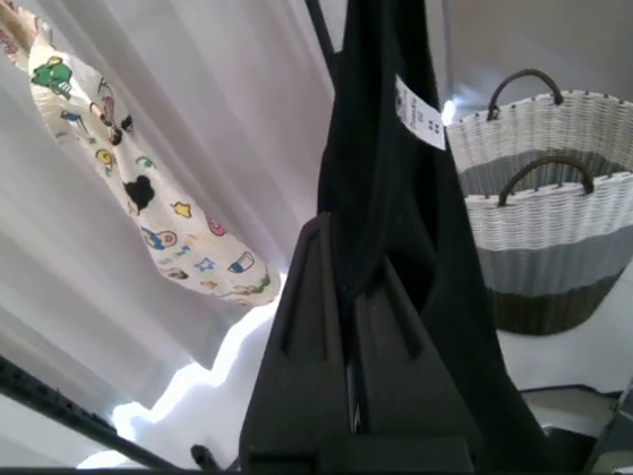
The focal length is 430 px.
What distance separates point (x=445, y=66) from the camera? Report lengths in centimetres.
~165 cm
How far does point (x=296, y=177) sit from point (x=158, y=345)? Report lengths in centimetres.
~69 cm
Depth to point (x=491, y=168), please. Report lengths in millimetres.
~1014 mm
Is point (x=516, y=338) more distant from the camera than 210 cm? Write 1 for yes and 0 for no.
0
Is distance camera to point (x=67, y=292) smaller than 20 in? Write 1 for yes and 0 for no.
0
